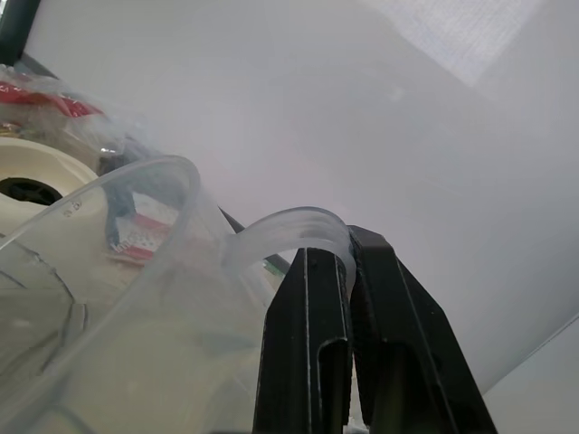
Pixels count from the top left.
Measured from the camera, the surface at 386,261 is 7.5cm away.
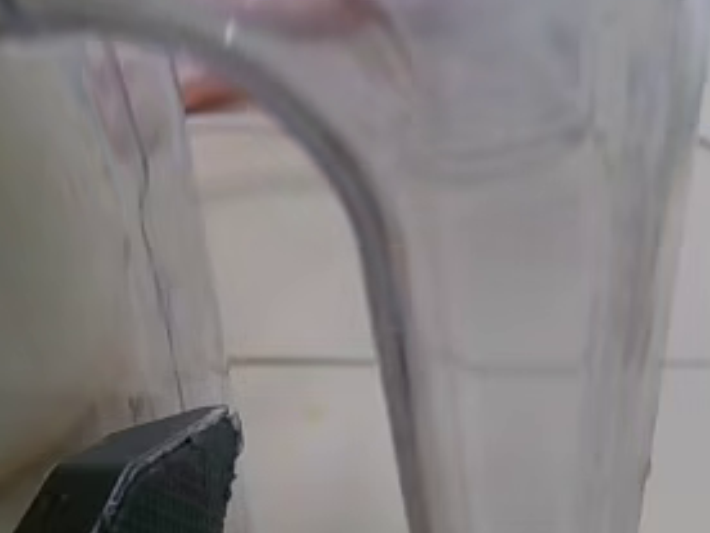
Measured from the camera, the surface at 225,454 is 9.6cm away.
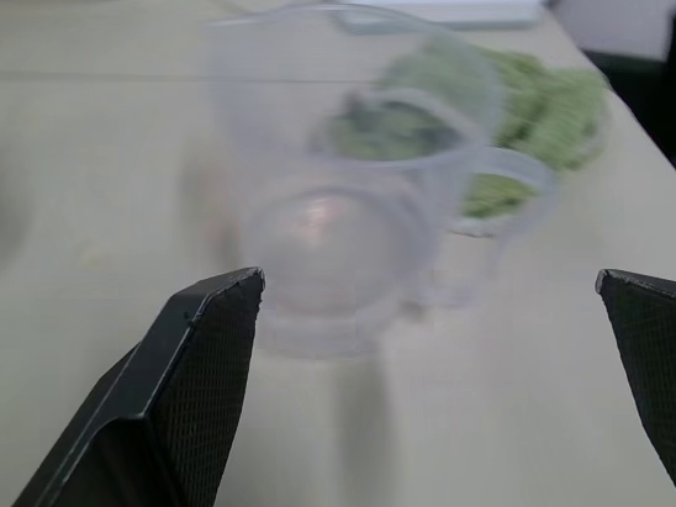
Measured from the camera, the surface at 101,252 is 21.8cm away.
